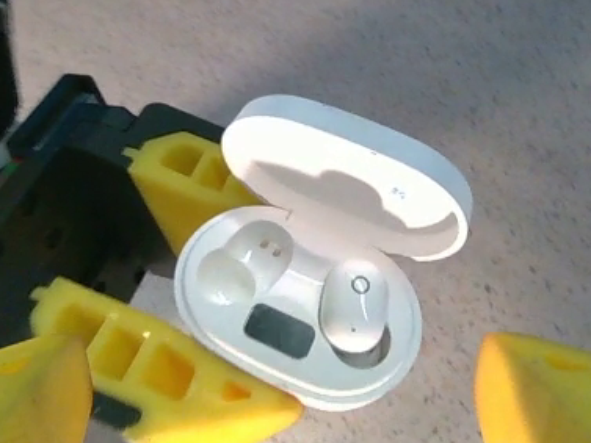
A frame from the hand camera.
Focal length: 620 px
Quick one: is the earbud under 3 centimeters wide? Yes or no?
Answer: yes
